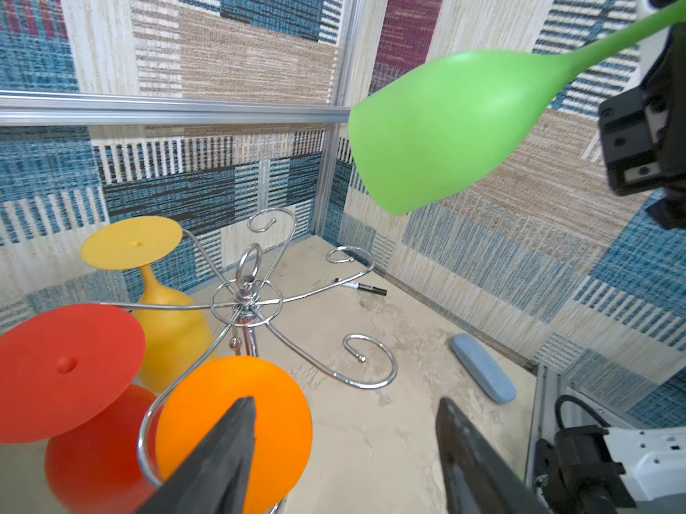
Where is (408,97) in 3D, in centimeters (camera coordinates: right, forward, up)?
(3.8, 16.3, 8.6)

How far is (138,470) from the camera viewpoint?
21.6cm

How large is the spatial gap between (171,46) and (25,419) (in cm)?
49.3

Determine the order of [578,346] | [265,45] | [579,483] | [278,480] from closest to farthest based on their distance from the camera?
1. [278,480]
2. [579,483]
3. [265,45]
4. [578,346]

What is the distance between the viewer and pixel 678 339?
54.8cm

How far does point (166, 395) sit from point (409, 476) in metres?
0.441

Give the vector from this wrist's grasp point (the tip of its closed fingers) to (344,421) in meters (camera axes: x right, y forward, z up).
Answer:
(0.001, 0.405, -0.217)

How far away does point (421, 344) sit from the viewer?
0.677 metres

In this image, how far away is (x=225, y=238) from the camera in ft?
2.325

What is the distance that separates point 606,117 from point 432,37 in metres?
0.510

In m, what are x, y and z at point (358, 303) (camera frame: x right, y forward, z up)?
(0.039, 0.737, -0.111)

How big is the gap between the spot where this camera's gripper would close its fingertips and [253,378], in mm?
92

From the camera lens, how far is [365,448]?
0.476 metres

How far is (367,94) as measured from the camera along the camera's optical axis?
0.744 metres

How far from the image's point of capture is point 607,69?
472mm

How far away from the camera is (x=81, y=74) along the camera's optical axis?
37.4 cm

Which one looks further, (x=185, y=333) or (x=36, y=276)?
(x=36, y=276)

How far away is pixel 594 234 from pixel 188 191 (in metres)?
0.813

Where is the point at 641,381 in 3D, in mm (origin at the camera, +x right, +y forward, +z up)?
(631, 606, -246)

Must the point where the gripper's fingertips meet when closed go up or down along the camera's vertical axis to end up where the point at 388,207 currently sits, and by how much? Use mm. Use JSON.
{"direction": "up", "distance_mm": 81}

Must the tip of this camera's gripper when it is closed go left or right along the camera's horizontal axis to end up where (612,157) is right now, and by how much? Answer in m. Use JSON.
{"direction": "right", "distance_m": 0.216}

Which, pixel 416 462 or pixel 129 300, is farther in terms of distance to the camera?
pixel 129 300

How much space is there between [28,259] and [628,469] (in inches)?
33.85

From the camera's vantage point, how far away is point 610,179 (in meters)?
0.229

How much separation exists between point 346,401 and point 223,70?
0.607m

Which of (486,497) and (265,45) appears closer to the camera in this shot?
(486,497)

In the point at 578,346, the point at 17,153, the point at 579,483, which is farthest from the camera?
the point at 578,346
